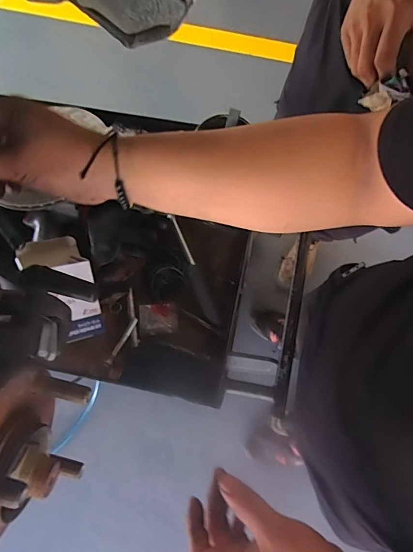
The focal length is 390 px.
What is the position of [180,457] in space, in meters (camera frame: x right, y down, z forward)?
(-0.088, 0.615, 1.315)

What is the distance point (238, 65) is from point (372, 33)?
149.1cm

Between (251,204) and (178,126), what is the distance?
410 millimetres

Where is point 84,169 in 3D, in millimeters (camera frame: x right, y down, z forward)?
(-94, -82, 303)

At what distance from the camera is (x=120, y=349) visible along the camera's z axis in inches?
23.45

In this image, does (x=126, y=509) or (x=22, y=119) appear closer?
(x=22, y=119)

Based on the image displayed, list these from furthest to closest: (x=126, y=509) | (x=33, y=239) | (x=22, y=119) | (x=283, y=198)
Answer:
(x=126, y=509) > (x=33, y=239) > (x=283, y=198) > (x=22, y=119)

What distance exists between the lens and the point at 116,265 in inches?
24.65

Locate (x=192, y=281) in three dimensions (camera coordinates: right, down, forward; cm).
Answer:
(-2.2, 0.8, 62.5)

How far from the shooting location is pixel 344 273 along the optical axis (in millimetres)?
607

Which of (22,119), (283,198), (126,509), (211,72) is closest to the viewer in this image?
(22,119)

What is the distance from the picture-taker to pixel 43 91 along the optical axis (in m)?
1.902

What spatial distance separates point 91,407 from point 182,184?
3.820 ft

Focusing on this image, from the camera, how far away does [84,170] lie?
0.994ft

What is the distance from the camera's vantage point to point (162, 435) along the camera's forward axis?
1327 mm

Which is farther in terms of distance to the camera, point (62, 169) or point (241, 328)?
point (241, 328)

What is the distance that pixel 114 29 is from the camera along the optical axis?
33.3cm

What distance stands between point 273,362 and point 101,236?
0.751 metres

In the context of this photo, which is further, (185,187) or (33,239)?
(33,239)

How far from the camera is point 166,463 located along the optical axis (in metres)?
1.311

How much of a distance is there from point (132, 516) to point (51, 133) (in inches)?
52.19

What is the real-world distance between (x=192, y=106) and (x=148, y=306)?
1.559 m

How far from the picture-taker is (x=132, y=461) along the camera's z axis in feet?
4.290
